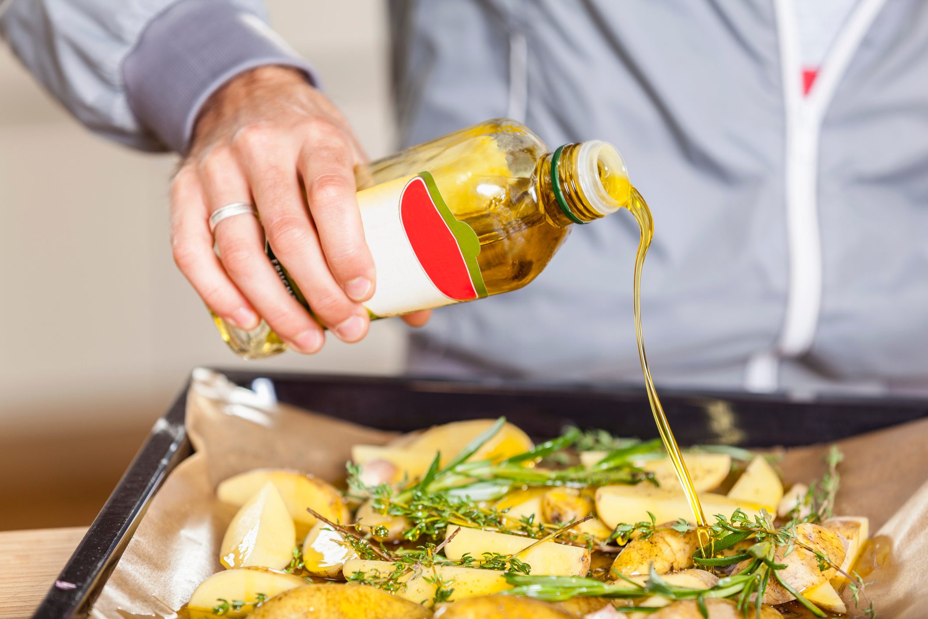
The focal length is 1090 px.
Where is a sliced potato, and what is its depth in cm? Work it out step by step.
Position in the image: (659, 505)
Edges: (596, 503), (759, 507)
Apparent span = √((759 − 596)² + (507 − 503)²) = 163 px
True span ≈ 7.5 cm
Depth = focal length × true span ÷ apparent span = 1090 × 7.5 ÷ 163 = 50.2 cm
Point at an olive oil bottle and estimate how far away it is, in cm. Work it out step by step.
Position in the image: (481, 230)
Edges: (266, 249), (649, 237)
Apparent span = √((649 − 266)² + (249 − 237)²) = 383 px
True span ≈ 16.5 cm
Depth = focal length × true span ÷ apparent span = 1090 × 16.5 ÷ 383 = 47.0 cm
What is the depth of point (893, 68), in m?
0.649
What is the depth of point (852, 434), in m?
0.592
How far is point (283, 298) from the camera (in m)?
0.492
